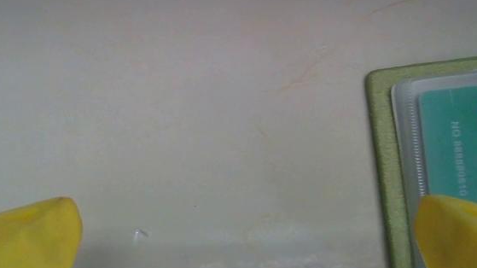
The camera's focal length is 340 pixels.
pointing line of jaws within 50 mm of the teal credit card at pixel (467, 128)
No
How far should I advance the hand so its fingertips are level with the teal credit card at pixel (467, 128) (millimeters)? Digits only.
36
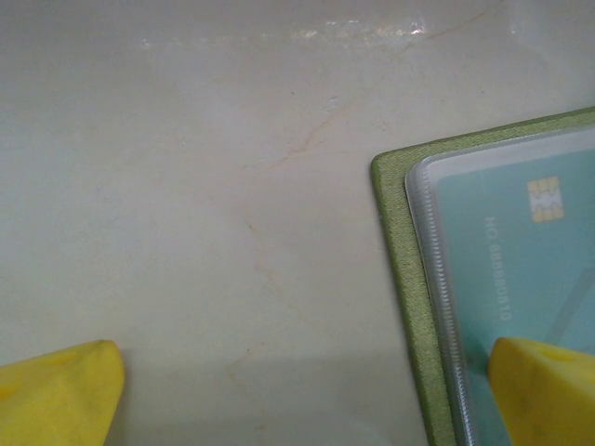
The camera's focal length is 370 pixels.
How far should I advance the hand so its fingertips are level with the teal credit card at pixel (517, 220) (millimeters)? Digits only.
16
